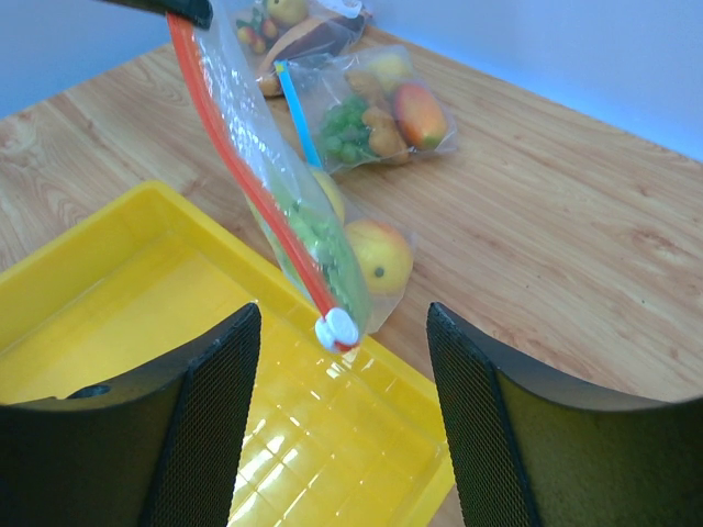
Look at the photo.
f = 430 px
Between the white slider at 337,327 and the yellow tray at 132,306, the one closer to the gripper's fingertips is the white slider.
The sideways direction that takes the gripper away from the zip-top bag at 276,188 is right.
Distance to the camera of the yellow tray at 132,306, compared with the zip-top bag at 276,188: farther.
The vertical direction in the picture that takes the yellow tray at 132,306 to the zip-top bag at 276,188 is up.
